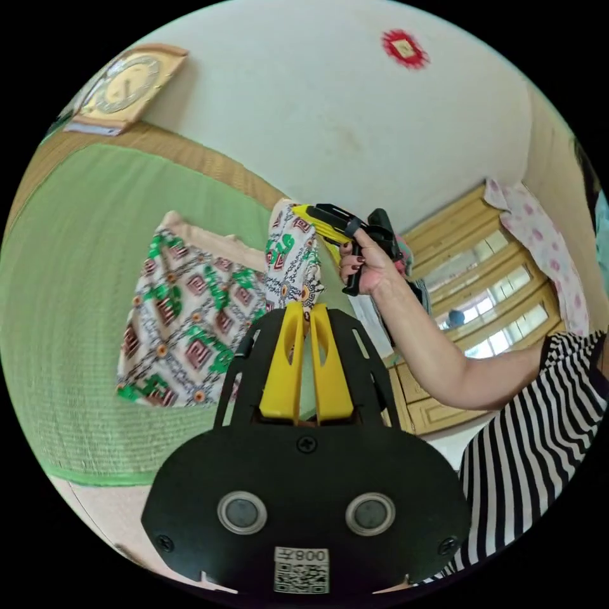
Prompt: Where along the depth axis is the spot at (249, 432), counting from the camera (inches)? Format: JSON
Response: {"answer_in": 1.9}

